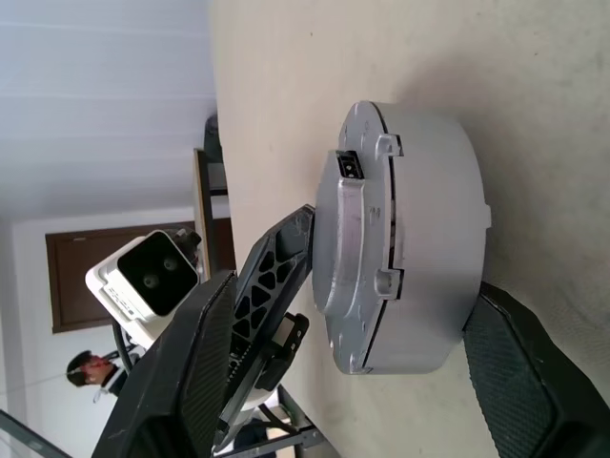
Give the depth of pixel <396, 207> relative to the camera. -> 83 mm.
Pixel <137, 301> and pixel <531, 287>: distance? -> 174 mm.
Where along the depth axis is pixel <531, 287>, counting from the camera? -> 107 mm.
Not the pixel distance, the real one: how far is pixel <433, 234> from pixel <380, 158>? -> 21 mm.
Give the 3D distance separating pixel <396, 207> and pixel <428, 179>. -> 10 mm.
